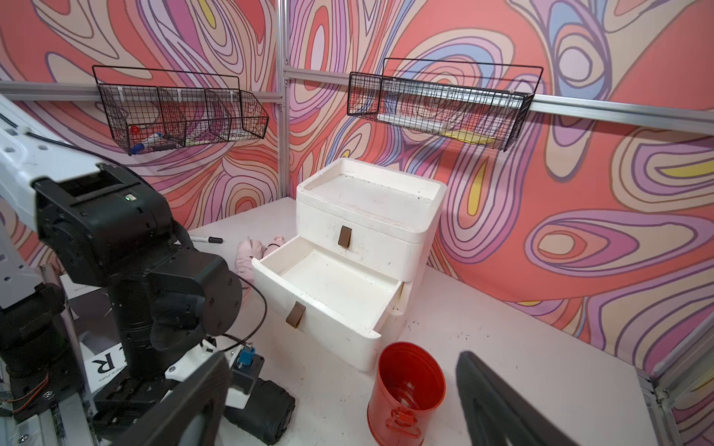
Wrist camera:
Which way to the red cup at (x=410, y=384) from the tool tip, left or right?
right

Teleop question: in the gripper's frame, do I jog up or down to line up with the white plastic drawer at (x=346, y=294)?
down

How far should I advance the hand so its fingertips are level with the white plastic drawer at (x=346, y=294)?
approximately 33.6 cm

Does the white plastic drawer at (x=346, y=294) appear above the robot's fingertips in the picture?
yes

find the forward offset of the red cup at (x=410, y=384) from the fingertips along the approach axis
approximately 20.1 cm

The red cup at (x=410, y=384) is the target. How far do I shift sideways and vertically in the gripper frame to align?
10.8 cm right, 32.9 cm down

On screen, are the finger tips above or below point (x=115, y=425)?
above

